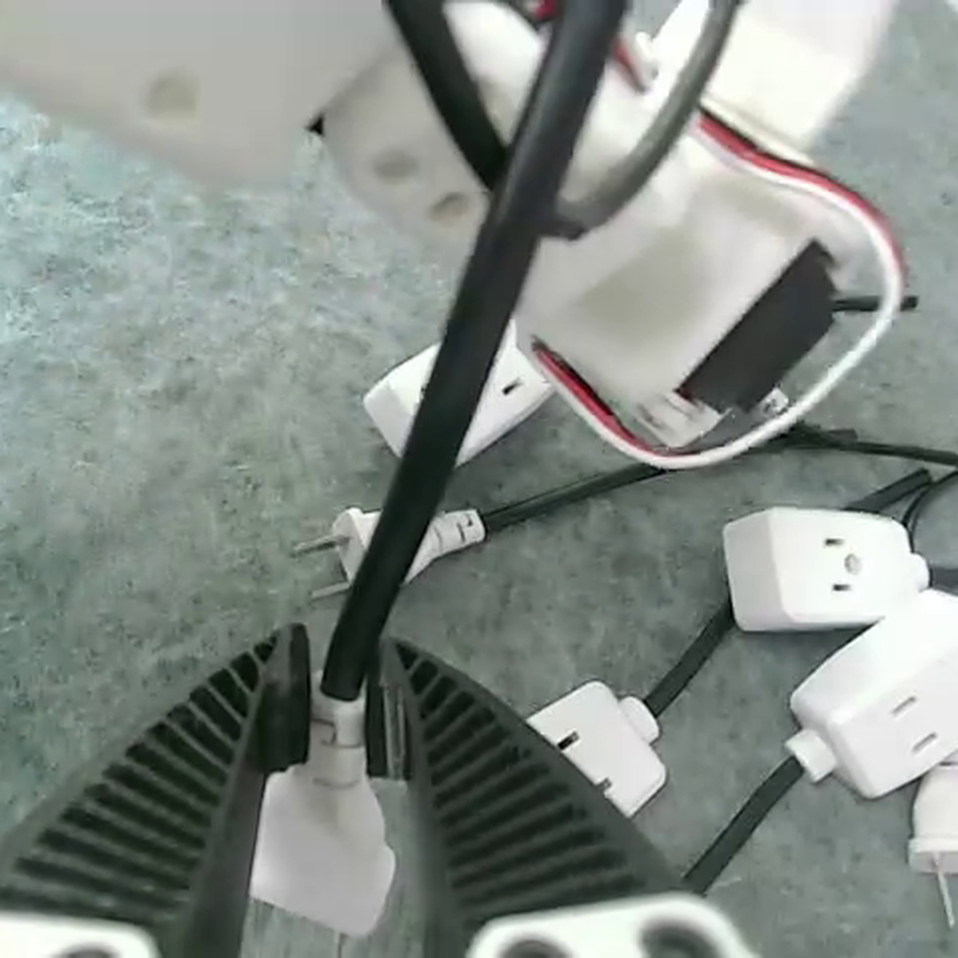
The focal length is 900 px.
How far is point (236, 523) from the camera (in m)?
0.24
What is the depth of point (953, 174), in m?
0.33
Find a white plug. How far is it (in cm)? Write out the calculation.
Location: (805, 567)
Edges: (825, 509), (825, 627)
Apparent size = 627 − 509 = 118 px
True size ≈ 3.0 cm
Distance from the camera = focal length × true size ÷ apparent size = 900 × 3.0 ÷ 118 = 22.9 cm
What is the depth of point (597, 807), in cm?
9.1
